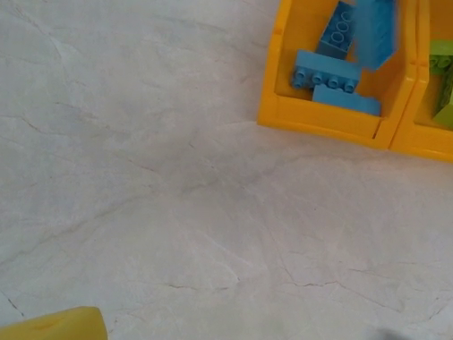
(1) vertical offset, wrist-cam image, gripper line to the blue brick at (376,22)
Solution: up: 2.9 in
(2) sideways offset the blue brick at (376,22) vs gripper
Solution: right: 3.2 in
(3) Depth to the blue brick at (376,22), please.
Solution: about 11.3 in
